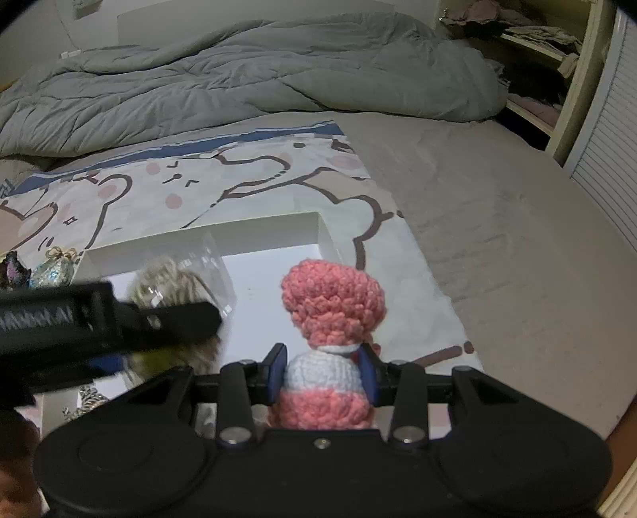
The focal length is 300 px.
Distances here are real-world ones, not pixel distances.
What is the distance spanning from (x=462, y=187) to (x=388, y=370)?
0.543 metres

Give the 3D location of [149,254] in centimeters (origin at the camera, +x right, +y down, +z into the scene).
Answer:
(-22.0, -2.8, 32.5)

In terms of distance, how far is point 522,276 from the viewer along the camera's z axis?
1.272 ft

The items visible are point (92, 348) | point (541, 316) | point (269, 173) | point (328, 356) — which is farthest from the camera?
point (269, 173)

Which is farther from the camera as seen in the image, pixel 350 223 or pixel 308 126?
pixel 308 126

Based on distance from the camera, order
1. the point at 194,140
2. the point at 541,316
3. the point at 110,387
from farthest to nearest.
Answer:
the point at 194,140, the point at 541,316, the point at 110,387

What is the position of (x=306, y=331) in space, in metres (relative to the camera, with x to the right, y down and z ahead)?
(-0.008, 0.025, 0.133)

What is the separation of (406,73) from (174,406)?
1005mm

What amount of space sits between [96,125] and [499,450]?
92.1 centimetres

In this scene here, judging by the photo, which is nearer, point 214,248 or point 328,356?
point 328,356

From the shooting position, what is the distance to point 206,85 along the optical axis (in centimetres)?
62.3

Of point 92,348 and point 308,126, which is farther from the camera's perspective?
point 308,126

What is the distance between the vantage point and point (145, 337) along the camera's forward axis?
8.6 centimetres

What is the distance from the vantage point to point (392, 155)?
58.6 cm

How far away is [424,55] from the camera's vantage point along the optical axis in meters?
0.767

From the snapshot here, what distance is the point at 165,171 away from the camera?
481 millimetres

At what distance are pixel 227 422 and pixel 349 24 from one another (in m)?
1.176

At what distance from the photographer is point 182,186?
45.9 centimetres

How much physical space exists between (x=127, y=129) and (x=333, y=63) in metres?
0.606

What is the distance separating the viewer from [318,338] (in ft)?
0.419

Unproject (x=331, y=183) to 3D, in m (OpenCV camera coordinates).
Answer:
(0.011, -0.149, 0.459)

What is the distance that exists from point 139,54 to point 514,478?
1.271 metres

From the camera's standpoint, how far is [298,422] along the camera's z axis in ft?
0.329
